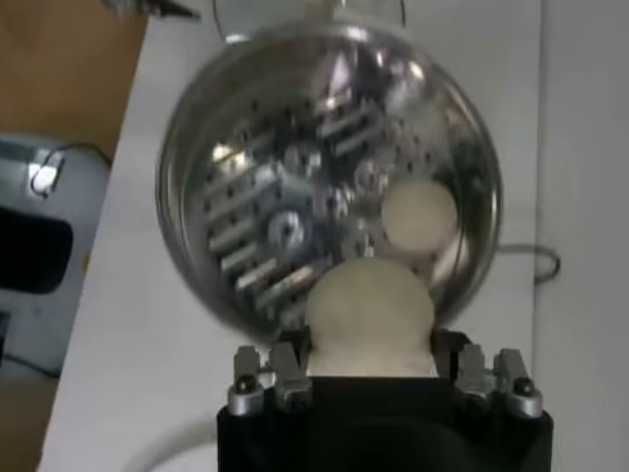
[request] what is distance of the surface at column 413, row 82 to the camera
Roughly is fine.
[reply] The estimated depth of the surface at column 413, row 82 from the camera is 40cm.
[request] what is distance of the surface at column 245, row 75 to the camera
Roughly is fine.
[reply] The estimated depth of the surface at column 245, row 75 from the camera is 39cm.
[request] what is distance of the surface at column 387, row 438 to the camera
Roughly is fine.
[reply] The estimated depth of the surface at column 387, row 438 from the camera is 13cm.
[request] what is distance of the surface at column 165, row 207 to the camera
Roughly is fine.
[reply] The estimated depth of the surface at column 165, row 207 from the camera is 34cm.
[request] what is distance of the surface at column 428, row 64 to the camera
Roughly is fine.
[reply] The estimated depth of the surface at column 428, row 64 from the camera is 38cm.
[request] what is distance of the surface at column 482, row 317 to the camera
Roughly is fine.
[reply] The estimated depth of the surface at column 482, row 317 from the camera is 56cm.
[request] What is the depth value of the surface at column 191, row 213? Roughly is fine.
[reply] The depth of the surface at column 191, row 213 is 40cm.
